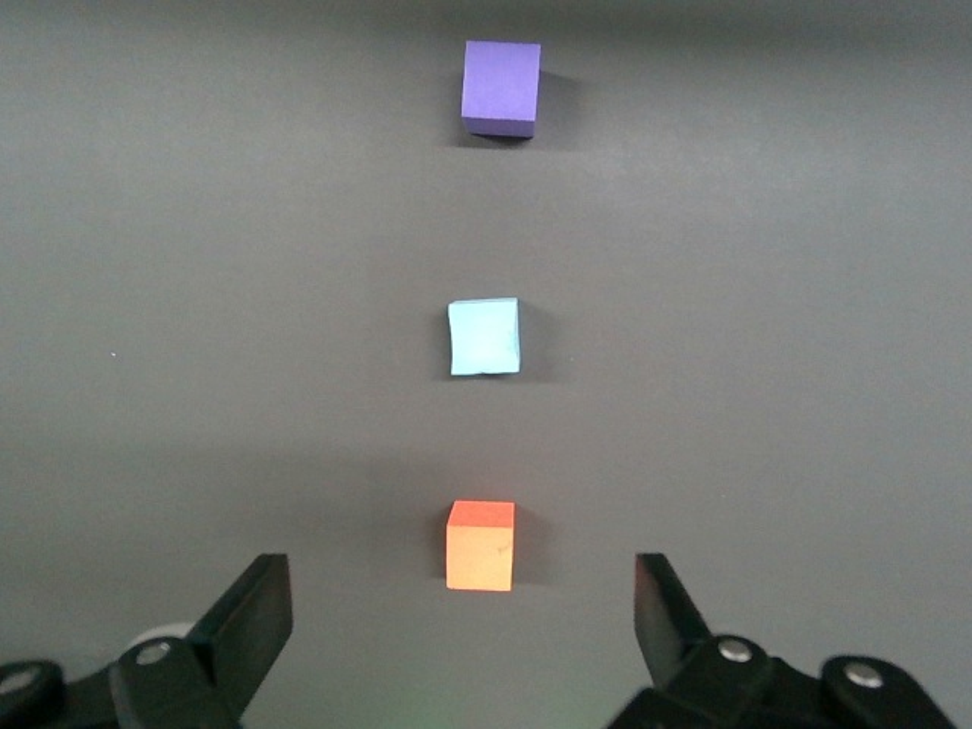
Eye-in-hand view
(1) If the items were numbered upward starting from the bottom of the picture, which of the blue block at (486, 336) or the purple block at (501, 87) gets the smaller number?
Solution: the blue block
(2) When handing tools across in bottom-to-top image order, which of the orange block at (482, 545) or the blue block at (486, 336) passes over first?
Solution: the orange block
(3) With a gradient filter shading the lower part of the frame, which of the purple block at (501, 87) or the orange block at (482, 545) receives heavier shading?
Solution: the orange block
